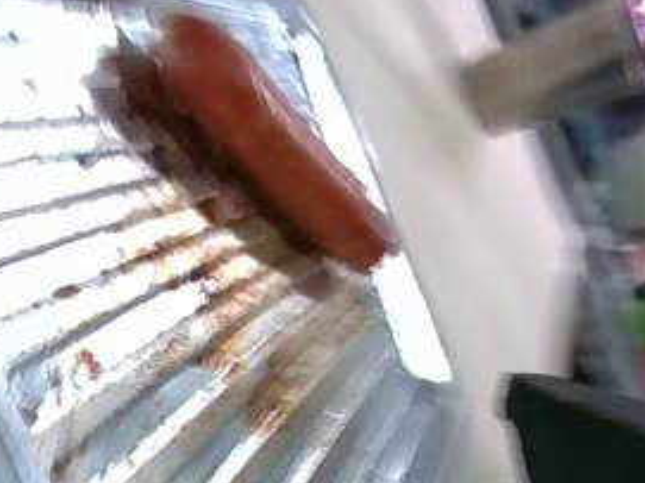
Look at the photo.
camera-to-point at (53, 153) distance = 14 cm
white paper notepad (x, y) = no white paper notepad visible
